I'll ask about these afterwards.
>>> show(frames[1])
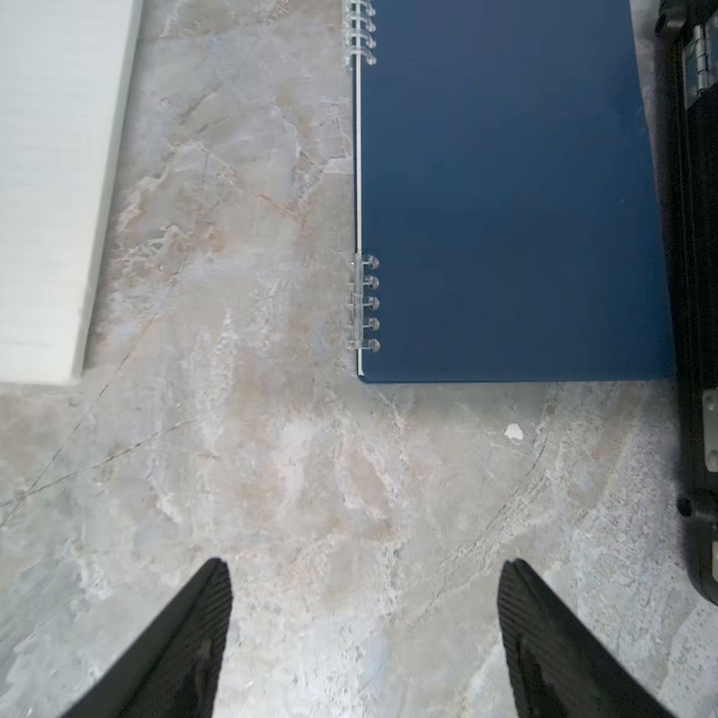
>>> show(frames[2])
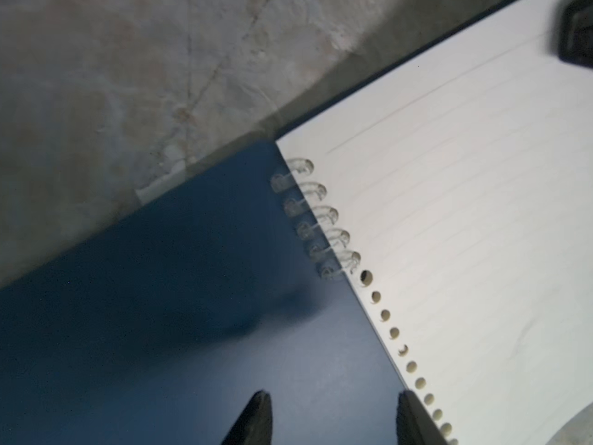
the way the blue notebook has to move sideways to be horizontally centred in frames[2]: right.
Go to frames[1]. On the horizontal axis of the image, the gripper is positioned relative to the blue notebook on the left.
